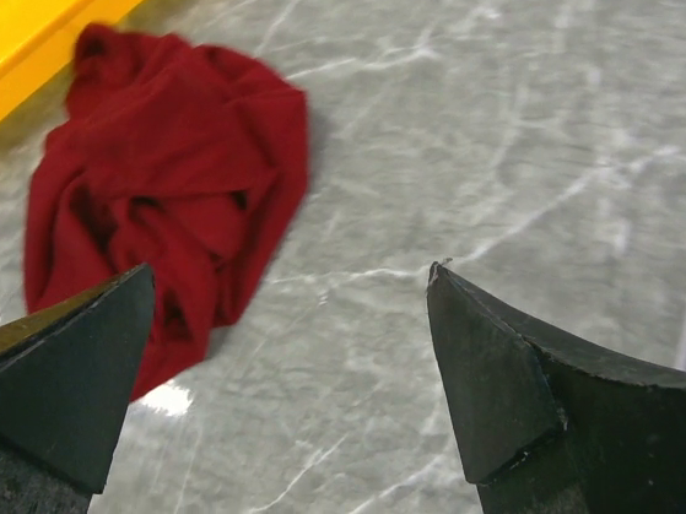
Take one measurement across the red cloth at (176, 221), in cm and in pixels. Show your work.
Actual size ≈ 18.7 cm
Edge pixels: (33, 174), (272, 254)
Size in the image = √((272 - 33)² + (254 - 174)²) = 252 px
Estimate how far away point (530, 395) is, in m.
0.08
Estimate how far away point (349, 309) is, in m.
0.38
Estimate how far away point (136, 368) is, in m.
0.14
